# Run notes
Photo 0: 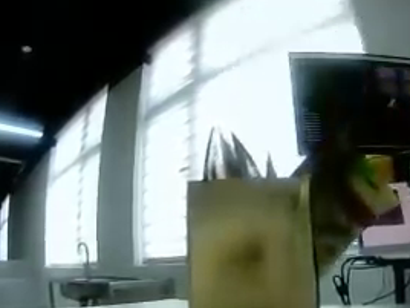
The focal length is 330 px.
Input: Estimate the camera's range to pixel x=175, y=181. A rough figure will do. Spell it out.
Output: two hundred forty-nine centimetres
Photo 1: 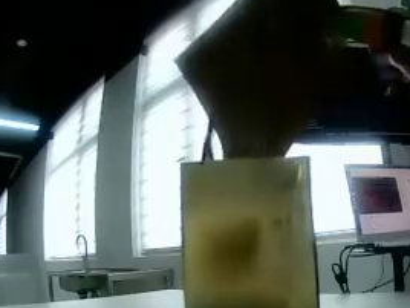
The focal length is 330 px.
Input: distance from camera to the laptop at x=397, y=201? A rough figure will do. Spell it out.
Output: ninety-five centimetres
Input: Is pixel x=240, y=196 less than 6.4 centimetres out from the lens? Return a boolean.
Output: false
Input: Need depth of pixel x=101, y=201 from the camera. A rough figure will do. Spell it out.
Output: three hundred twenty-three centimetres
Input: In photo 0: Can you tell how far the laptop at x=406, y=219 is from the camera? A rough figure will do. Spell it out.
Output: ninety-three centimetres
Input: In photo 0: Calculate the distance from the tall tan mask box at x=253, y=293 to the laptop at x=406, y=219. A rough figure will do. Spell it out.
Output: one hundred nine centimetres
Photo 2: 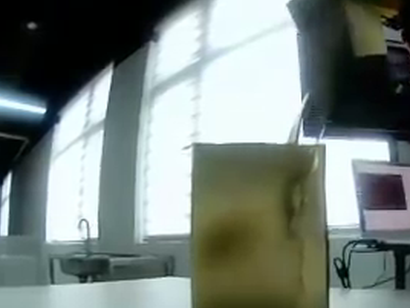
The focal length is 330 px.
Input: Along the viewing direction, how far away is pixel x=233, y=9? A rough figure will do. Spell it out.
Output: two hundred forty-four centimetres
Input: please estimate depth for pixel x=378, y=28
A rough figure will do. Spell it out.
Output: twenty-four centimetres
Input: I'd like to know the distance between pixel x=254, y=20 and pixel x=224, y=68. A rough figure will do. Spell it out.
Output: forty-two centimetres
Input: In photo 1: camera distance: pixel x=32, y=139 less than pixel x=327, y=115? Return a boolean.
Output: false
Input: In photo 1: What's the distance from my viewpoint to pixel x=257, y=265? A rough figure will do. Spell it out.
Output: eight centimetres
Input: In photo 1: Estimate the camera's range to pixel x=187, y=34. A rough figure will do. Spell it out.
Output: two hundred seventy-eight centimetres
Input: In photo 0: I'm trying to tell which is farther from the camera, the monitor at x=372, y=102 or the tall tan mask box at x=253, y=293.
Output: the monitor
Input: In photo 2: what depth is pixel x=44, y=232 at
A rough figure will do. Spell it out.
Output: four hundred forty-six centimetres
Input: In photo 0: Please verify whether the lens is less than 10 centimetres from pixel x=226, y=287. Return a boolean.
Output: true
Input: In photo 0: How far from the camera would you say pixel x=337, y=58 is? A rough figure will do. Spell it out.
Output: one hundred nine centimetres
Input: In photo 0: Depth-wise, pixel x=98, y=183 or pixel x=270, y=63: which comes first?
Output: pixel x=270, y=63
